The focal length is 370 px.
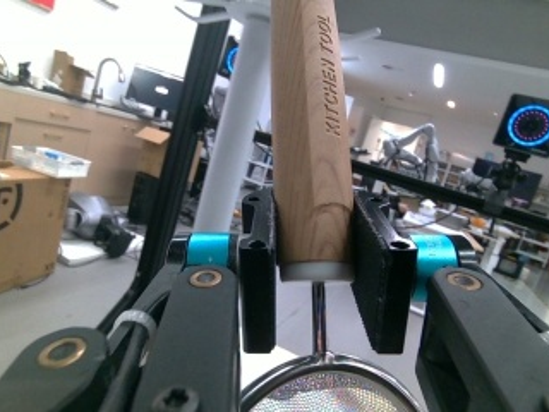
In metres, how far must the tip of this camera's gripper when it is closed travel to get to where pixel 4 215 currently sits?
1.80

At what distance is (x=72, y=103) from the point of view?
2.63m

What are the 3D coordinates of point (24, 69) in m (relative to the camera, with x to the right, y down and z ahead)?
(-1.701, -0.931, 2.527)

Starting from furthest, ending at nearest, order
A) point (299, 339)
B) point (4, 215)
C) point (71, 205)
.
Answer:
point (71, 205) → point (299, 339) → point (4, 215)

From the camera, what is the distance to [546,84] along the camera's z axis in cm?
495.7

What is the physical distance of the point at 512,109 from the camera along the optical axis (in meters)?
0.87

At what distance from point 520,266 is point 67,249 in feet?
19.59

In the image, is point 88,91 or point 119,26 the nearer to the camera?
point 88,91

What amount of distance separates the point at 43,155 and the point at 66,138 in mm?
997

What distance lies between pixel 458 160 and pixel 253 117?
18.451 feet

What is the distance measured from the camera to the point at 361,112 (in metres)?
5.29

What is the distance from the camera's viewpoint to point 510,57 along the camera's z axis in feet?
16.70

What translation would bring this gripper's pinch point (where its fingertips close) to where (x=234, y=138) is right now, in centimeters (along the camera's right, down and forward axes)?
(-3.3, -4.6, 10.0)

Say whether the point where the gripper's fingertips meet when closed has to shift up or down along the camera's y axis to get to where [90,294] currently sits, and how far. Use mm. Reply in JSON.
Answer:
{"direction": "down", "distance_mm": 426}

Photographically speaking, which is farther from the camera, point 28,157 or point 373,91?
point 373,91

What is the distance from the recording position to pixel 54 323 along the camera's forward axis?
5.044 ft

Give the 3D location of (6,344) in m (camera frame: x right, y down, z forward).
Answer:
(-0.976, 0.502, 1.348)

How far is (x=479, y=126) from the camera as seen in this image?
5.15 metres

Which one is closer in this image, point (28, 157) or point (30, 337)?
point (30, 337)

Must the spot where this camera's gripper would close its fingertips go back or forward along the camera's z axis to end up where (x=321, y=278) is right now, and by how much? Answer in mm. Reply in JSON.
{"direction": "back", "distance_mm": 21}

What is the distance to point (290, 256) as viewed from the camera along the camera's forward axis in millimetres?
94

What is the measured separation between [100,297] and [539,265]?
6960 millimetres

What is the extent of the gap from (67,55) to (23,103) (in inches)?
28.71

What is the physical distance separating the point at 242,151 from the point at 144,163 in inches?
122.62

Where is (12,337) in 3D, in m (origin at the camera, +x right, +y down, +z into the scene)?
(-0.981, 0.492, 1.390)

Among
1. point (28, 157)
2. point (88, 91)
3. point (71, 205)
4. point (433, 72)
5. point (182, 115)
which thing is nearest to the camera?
point (182, 115)

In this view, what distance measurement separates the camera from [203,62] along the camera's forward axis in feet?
4.22
